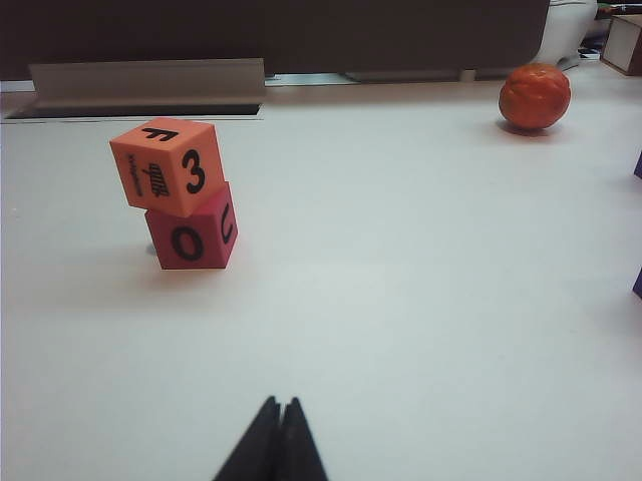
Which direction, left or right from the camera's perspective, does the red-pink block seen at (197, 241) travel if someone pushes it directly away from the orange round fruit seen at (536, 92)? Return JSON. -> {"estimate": "left"}
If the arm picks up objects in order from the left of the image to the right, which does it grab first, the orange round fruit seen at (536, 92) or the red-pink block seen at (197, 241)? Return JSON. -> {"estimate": "the red-pink block"}
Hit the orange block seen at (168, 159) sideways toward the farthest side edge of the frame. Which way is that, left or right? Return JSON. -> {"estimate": "right"}
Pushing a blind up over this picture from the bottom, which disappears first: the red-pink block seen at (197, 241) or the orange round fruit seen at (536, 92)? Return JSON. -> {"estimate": "the red-pink block"}
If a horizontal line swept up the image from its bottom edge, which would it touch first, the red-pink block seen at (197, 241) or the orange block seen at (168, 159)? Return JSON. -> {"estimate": "the red-pink block"}
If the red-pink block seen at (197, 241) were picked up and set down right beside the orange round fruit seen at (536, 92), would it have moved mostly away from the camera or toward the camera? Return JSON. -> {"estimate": "away from the camera"}
